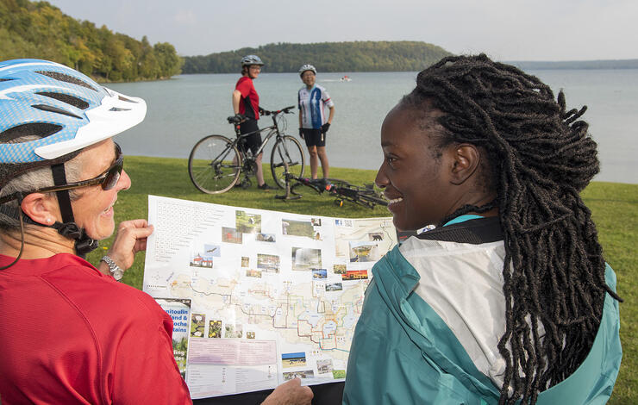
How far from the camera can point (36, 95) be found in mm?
1288

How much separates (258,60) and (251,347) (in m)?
7.31

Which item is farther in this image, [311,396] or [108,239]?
[108,239]

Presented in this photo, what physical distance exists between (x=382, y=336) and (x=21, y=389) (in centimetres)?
90

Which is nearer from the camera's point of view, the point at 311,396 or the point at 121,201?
the point at 311,396

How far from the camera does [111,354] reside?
40.8 inches

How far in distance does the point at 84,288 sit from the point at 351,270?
48.8 inches

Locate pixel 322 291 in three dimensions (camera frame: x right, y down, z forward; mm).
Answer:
(14, 417, 1969)

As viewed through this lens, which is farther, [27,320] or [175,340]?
[175,340]

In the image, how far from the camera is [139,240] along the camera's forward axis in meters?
1.84

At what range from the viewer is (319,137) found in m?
8.31

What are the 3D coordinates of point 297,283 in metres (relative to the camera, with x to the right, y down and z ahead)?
(-0.10, 0.38, 1.96)

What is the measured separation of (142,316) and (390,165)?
85cm

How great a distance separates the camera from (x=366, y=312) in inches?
43.4

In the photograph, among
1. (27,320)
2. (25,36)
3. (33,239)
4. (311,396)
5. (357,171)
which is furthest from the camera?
(25,36)

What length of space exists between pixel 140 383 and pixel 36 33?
6408 cm

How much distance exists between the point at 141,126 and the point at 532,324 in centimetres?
2413

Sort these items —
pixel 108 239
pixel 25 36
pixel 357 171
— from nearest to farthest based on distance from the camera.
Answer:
pixel 108 239, pixel 357 171, pixel 25 36

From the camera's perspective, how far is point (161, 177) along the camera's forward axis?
9.09 m

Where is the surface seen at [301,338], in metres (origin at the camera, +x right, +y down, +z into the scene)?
(-0.08, 0.61, 1.89)

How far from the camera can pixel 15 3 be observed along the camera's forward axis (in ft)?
210

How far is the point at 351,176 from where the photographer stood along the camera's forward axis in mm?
9812

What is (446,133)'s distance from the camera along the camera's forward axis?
48.7 inches
